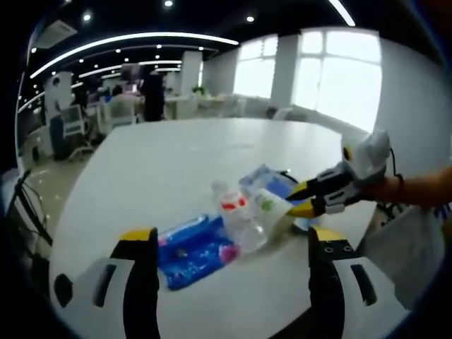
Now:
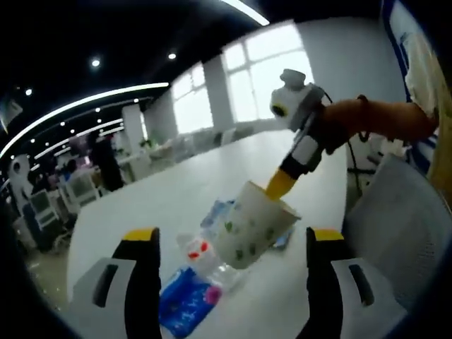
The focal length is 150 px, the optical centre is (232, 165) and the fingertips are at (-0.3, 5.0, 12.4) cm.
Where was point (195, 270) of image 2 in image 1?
[225, 221]
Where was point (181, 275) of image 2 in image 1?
[204, 223]
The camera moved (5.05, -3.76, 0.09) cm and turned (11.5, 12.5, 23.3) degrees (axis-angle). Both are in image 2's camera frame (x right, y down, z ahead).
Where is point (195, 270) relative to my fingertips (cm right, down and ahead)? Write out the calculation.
Same point in image 1: (225, 221)
Lens distortion: too large to triangulate
Depth by eye ≈ 20.8 cm
Right of the camera ≈ -6.2 cm
Down from the camera ≈ 18.1 cm
Offset = (right, down, depth) − fingertips = (-6.2, 18.1, 20.8) − (-0.3, 5.0, 12.4) = (-5.9, 13.1, 8.4) cm
Is that point where the fingertips would close? no
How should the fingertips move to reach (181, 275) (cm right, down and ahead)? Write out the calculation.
Same point in image 1: (204, 223)
Lens distortion: too large to triangulate
Depth by eye ≈ 19.8 cm
Right of the camera ≈ -8.7 cm
Down from the camera ≈ 19.2 cm
Offset = (right, down, depth) − fingertips = (-8.7, 19.2, 19.8) − (-0.3, 5.0, 12.4) = (-8.4, 14.2, 7.4) cm
Is that point where the fingertips would close? no
